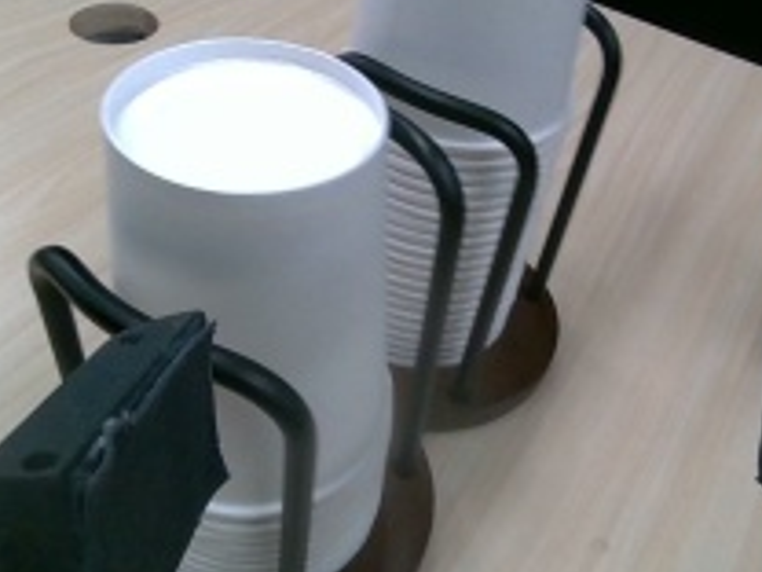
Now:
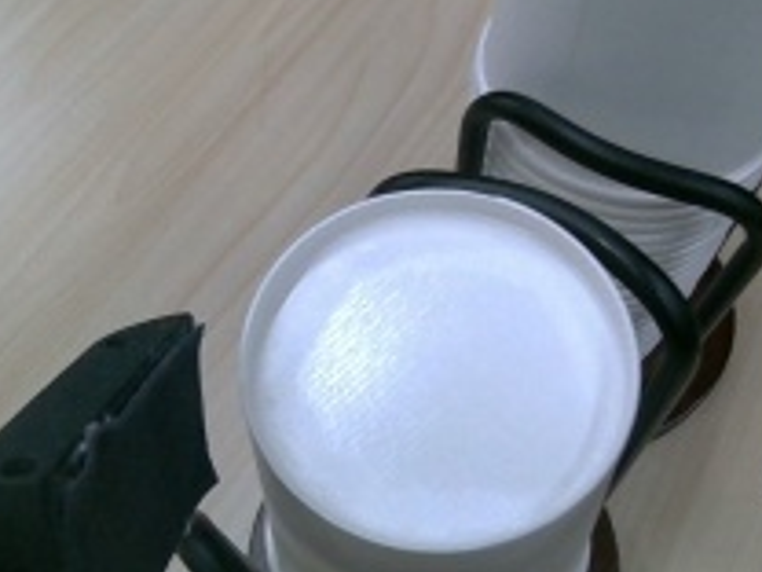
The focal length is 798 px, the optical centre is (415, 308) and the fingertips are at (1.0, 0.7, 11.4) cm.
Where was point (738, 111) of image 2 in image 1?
[526, 78]
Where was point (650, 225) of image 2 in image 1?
[464, 176]
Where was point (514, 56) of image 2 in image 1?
[367, 33]
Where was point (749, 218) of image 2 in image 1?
[525, 155]
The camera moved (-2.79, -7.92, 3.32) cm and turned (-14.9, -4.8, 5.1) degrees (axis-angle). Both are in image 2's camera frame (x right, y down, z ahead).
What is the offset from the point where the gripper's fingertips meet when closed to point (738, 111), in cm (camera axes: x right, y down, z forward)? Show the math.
Same point in image 1: (526, 78)
Lens distortion: small
With the camera's turn undone = (526, 78) rotated by (14.9, 4.8, -5.1) degrees = (579, -191)
Parallax in y = -191 - 111 = -302 px
Pixels from centre = -191 - 308 = -499 px
Depth = (focal length * move down - pixels from centre * move ahead) / parallax = (798 * (-7.92) - (-499) * 3.32) / (-302) = (-6320.16 - (-1656.68)) / (-302) = -4663.48 / (-302) = 15.4 cm
Right of the camera = (x - centre x) * depth / focal length = (738 - 415) * 15.4 / 798 = 6.2 cm
Down from the camera = (y - centre y) * depth / focal length = (111 - 308) * 15.4 / 798 = -3.8 cm
From the fingertips = (right, down, depth) - fingertips = (6.2, -3.8, 15.4) - (1.0, 0.7, 11.4) = (5.2, -4.5, 4.0) cm
Is that point where the fingertips would close? no
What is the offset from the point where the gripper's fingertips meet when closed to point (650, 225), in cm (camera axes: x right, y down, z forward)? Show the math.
Same point in image 1: (464, 176)
Lens distortion: small
With the camera's turn undone = (464, 176) rotated by (14.9, 4.8, -5.1) degrees = (516, -62)
Parallax in y = -62 - 225 = -287 px
Pixels from centre = -62 - 308 = -370 px
Depth = (focal length * move down - pixels from centre * move ahead) / parallax = (798 * (-7.92) - (-370) * 3.32) / (-287) = (-6320.16 - (-1228.4)) / (-287) = -5091.76 / (-287) = 17.7 cm
Right of the camera = (x - centre x) * depth / focal length = (650 - 415) * 17.7 / 798 = 5.2 cm
Down from the camera = (y - centre y) * depth / focal length = (225 - 308) * 17.7 / 798 = -1.8 cm
From the fingertips = (right, down, depth) - fingertips = (5.2, -1.8, 17.7) - (1.0, 0.7, 11.4) = (4.2, -2.5, 6.3) cm
Is that point where the fingertips would close? no
